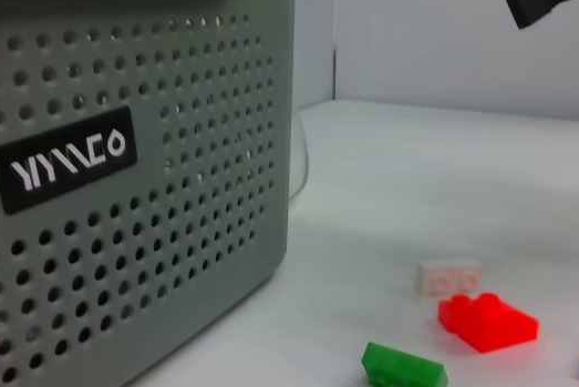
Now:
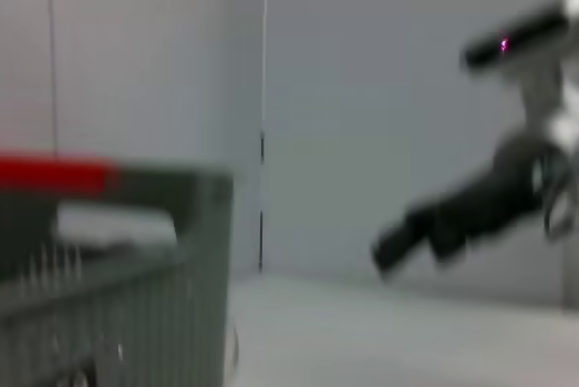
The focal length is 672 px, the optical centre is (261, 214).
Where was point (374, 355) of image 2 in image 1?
[461, 167]
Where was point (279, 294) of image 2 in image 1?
[353, 116]
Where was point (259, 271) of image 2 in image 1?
[332, 100]
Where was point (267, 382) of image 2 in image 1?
[339, 189]
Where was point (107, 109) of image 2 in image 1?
out of view
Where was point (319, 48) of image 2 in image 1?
out of view
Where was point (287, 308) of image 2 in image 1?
[362, 128]
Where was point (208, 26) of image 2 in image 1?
out of view
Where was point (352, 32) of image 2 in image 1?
out of view
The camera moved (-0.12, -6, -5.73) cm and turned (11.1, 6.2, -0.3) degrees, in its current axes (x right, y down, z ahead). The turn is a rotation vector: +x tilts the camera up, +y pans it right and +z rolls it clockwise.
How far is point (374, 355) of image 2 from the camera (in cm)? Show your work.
Match in image 1: (461, 167)
Lens distortion: small
With the camera's turn undone = (461, 167) rotated by (-11.1, -6.2, 0.3) degrees = (385, 298)
Disparity in y = 298 - 355 = -57 px
Pixels from centre = 298 - 214 = 84 px
Depth = (focal length · move down - pixels from centre · move ahead) / disparity = (672 · (-6) - 84 · (-5.73)) / (-57) = (-4032 - (-481.32)) / (-57) = -3550.68 / (-57) = 62.3 cm
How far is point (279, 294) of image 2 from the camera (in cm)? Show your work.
Match in image 1: (353, 116)
Lens distortion: small
With the camera's turn undone = (353, 116) rotated by (-11.1, -6.2, 0.3) degrees = (279, 248)
Disparity in y = 248 - 294 = -46 px
Pixels from centre = 248 - 214 = 34 px
Depth = (focal length · move down - pixels from centre · move ahead) / disparity = (672 · (-6) - 34 · (-5.73)) / (-46) = (-4032 - (-194.82)) / (-46) = -3837.18 / (-46) = 83.4 cm
